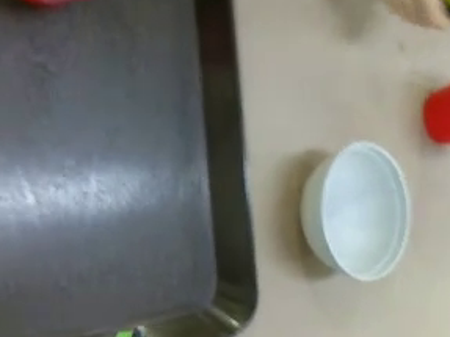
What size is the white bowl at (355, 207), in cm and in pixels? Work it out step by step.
Actual size: about 11.4 cm
Edges: (355, 143), (355, 278)
Size in the image = 278 - 143 = 135 px
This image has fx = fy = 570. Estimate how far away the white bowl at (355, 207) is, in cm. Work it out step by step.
Distance from the camera = focal length * actual size / size in the image = 570 * 11.4 / 135 = 48.1 cm
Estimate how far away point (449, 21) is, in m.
0.486
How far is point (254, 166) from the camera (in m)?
0.443
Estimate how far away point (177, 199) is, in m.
0.391
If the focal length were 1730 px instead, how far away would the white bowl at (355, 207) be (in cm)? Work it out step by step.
Distance from the camera = focal length * actual size / size in the image = 1730 * 11.4 / 135 = 146.1 cm
